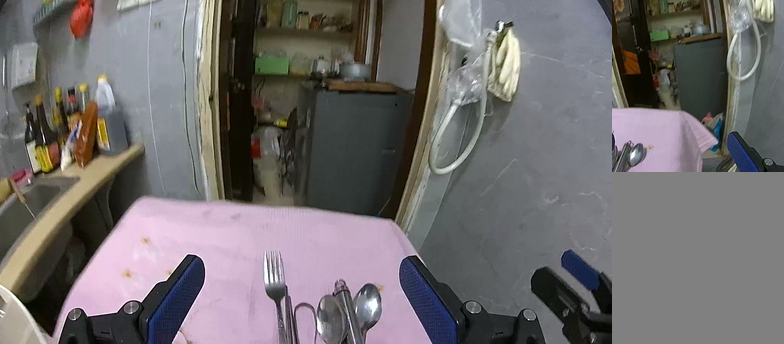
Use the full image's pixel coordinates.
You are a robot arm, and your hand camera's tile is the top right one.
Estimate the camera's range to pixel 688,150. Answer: Somewhere near 299mm.
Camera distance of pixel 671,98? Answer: It's roughly 1707mm from the lens.
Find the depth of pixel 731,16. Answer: Approximately 512mm.
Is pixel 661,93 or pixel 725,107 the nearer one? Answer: Should be pixel 725,107.
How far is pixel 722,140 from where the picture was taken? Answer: About 1034mm.
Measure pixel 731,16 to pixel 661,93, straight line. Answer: roughly 1333mm
